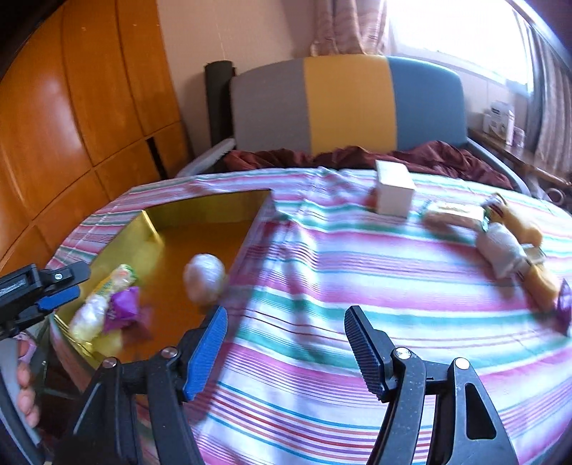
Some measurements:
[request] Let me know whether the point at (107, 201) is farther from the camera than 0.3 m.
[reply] Yes
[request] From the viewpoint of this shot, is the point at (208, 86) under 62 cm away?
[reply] No
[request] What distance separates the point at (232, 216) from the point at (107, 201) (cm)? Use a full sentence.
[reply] The vector from the point at (232, 216) to the point at (107, 201) has a length of 87.5 cm.
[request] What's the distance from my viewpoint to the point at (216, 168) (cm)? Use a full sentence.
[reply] Relative to the camera, the point at (216, 168) sits at a depth of 87.6 cm.
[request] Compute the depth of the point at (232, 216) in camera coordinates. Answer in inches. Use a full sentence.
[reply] Seen from the camera, the point at (232, 216) lies at a depth of 12.9 in.
